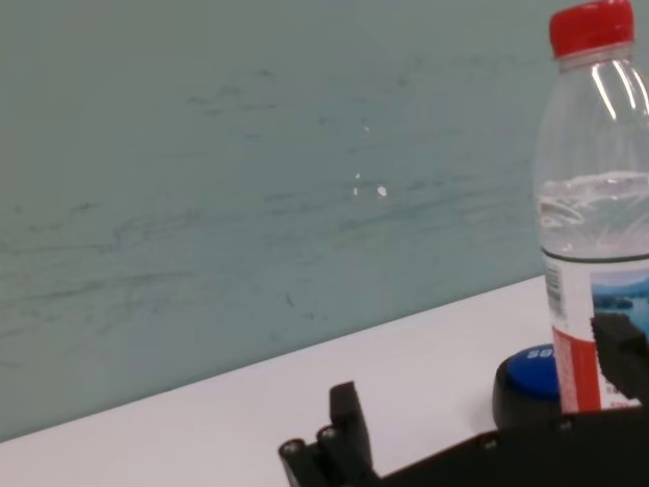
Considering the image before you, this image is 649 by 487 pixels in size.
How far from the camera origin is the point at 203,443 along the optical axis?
0.426 metres

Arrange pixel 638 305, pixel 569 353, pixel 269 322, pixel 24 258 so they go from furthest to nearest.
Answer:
pixel 269 322, pixel 24 258, pixel 569 353, pixel 638 305

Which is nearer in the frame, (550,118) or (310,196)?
(550,118)

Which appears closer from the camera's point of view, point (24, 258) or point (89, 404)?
point (24, 258)

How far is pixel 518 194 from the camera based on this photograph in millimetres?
625

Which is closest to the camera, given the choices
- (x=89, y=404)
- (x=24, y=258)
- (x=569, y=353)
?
(x=569, y=353)

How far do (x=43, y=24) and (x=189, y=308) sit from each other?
23.7 cm

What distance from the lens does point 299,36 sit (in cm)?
51.9

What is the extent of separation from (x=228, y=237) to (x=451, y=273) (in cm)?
22.5

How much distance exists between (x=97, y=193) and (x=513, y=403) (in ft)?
1.099

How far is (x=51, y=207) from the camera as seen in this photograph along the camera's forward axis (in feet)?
1.553

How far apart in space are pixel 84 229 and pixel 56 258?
0.098 ft

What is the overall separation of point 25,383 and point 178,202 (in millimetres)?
180

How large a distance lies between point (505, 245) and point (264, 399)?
0.983ft

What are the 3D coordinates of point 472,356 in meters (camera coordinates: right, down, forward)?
(0.116, 0.088, 0.486)

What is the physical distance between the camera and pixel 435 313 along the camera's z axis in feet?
1.938

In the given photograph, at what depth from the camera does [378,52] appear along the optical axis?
0.547 meters

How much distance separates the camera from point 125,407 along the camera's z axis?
0.507 m

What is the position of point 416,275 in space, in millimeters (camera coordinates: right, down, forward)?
(88, 30, 596)

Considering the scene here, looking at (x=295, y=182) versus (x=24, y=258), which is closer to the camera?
(x=24, y=258)

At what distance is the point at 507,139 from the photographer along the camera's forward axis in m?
0.610

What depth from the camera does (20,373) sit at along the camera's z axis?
484mm

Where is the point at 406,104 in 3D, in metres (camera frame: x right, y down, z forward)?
(0.074, -0.125, 0.564)
